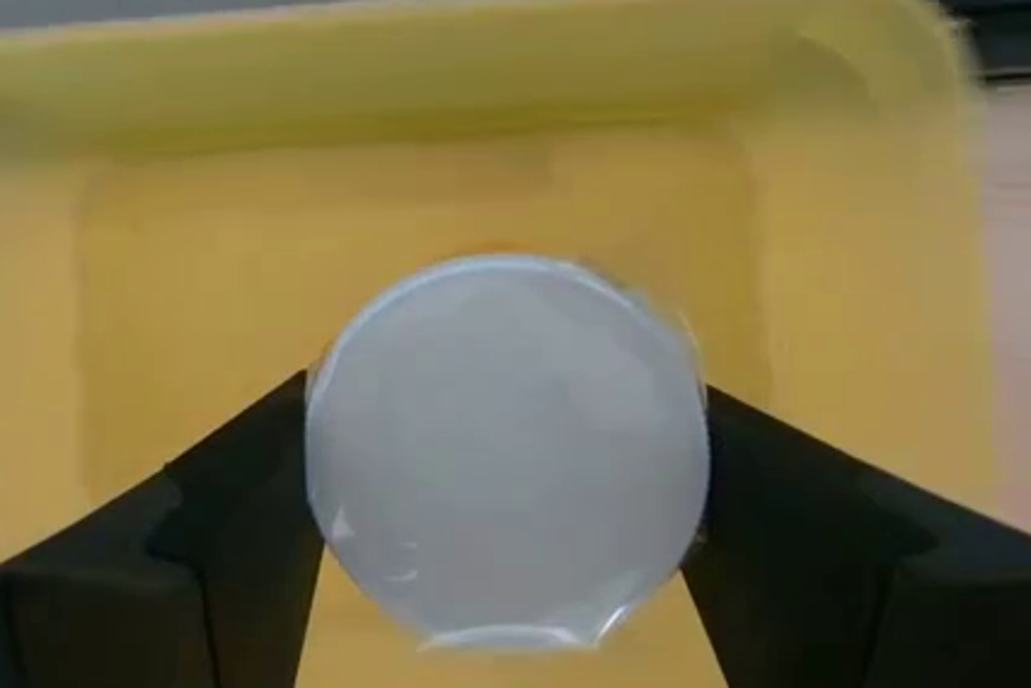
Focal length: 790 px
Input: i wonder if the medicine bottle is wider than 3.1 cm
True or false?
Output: true
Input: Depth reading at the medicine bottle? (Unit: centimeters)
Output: approx. 8 cm
